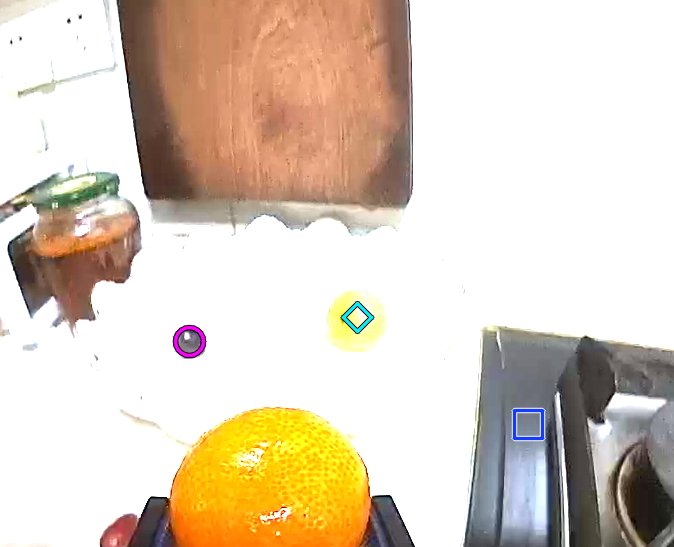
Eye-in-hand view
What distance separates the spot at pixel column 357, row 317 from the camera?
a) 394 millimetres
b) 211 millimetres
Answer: a
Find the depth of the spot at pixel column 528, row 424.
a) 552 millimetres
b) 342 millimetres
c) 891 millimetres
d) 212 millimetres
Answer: b
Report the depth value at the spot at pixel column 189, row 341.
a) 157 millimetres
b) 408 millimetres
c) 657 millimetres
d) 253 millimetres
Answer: b
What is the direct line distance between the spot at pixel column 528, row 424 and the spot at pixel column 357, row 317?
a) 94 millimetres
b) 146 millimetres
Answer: b
